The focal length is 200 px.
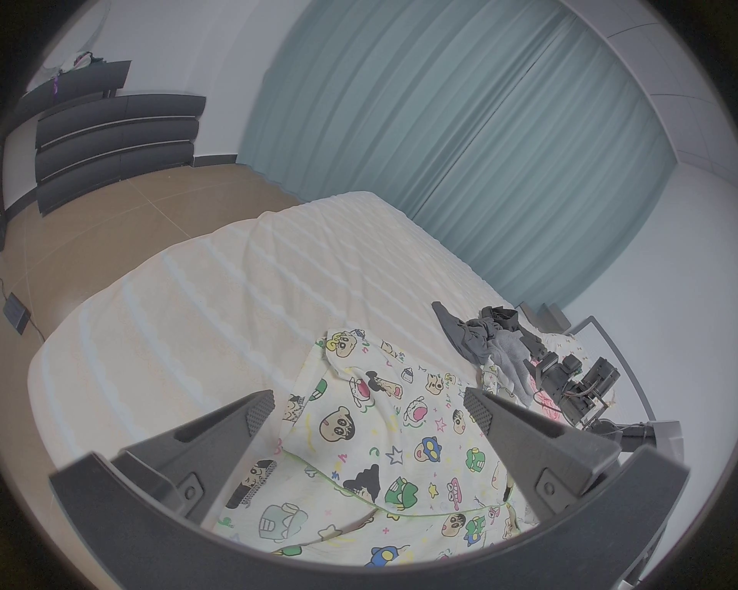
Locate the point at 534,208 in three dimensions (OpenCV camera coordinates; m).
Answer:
(1.220, -0.633, 1.122)

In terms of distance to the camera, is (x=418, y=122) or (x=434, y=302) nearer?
(x=434, y=302)

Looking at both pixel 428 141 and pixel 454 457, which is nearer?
pixel 454 457

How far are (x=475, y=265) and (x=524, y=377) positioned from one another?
3.993ft

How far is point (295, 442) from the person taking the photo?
177 millimetres

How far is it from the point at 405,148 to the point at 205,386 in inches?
61.83

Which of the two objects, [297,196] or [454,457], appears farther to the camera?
[297,196]

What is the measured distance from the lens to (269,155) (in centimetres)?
140.9

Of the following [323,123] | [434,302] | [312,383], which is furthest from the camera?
[323,123]

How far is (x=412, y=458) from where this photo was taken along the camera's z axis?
22.1 centimetres

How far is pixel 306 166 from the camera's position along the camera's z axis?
4.622ft

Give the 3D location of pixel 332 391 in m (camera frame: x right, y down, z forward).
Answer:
(-0.045, 0.123, 0.235)

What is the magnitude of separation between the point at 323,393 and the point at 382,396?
0.084 meters

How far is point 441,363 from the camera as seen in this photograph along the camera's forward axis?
0.405 metres

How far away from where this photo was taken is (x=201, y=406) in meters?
0.149

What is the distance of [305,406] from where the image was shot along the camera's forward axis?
0.210 meters

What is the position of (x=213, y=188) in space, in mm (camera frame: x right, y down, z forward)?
(-1088, -745, 1072)

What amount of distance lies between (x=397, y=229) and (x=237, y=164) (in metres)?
1.836

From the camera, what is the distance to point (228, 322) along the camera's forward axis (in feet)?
0.748

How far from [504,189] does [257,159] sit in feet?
6.728

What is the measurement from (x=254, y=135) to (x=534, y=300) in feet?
9.676

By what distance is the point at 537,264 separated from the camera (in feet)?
4.352

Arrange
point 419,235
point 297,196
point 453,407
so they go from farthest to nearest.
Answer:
1. point 297,196
2. point 419,235
3. point 453,407
